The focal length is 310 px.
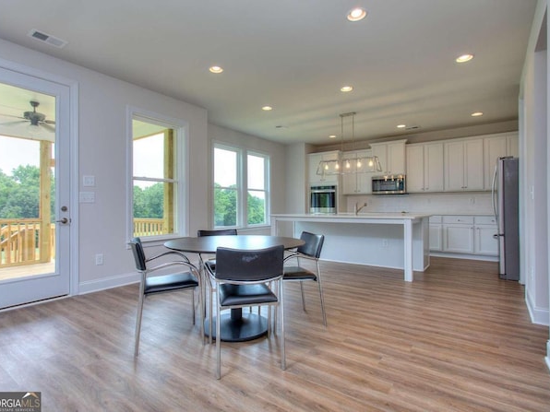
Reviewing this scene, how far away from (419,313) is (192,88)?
3.86m

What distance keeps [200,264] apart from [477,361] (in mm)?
2221

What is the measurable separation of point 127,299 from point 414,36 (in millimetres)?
3971

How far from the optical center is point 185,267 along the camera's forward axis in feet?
16.0

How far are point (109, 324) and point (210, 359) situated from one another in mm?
1154

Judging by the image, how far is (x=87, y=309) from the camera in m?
3.08

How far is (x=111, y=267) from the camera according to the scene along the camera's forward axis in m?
3.89

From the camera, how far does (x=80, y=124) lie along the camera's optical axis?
11.8ft

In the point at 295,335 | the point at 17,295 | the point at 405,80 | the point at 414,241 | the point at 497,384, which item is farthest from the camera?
the point at 414,241

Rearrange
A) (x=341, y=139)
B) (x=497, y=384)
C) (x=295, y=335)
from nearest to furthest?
(x=497, y=384) → (x=295, y=335) → (x=341, y=139)

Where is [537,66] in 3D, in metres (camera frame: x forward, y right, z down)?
(2.52, 2.14, -1.13)

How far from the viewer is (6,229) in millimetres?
3109

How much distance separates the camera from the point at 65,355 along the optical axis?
7.03 ft

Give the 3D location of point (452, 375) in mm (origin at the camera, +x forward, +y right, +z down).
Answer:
(1869, 1072, 1023)

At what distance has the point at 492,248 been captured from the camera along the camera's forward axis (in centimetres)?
548

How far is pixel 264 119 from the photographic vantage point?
5731 millimetres

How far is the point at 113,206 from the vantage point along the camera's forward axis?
3.92m

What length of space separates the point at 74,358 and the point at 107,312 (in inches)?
36.0

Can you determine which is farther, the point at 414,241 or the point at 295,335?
the point at 414,241

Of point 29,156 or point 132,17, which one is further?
point 29,156

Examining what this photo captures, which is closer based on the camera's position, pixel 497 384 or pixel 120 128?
pixel 497 384

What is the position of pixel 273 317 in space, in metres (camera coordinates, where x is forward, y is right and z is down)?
(2.75, -0.01, 0.99)

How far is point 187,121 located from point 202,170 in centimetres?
79
